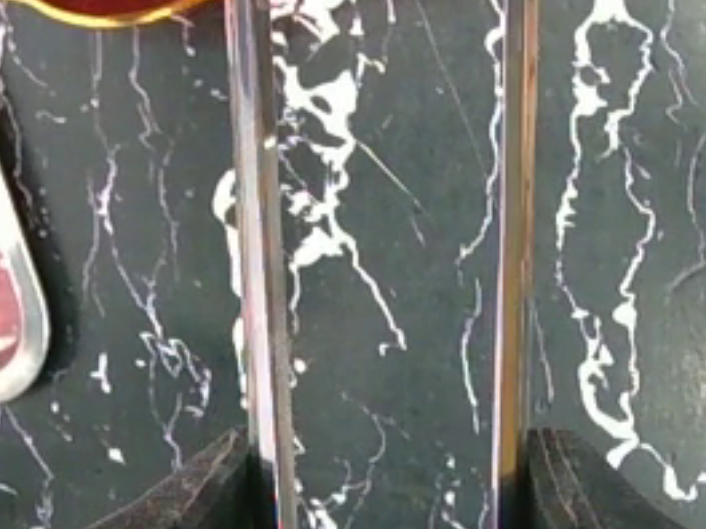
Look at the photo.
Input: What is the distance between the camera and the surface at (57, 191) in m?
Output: 0.427 m
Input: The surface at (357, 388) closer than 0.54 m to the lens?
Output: yes
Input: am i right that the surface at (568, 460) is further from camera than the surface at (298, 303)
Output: no
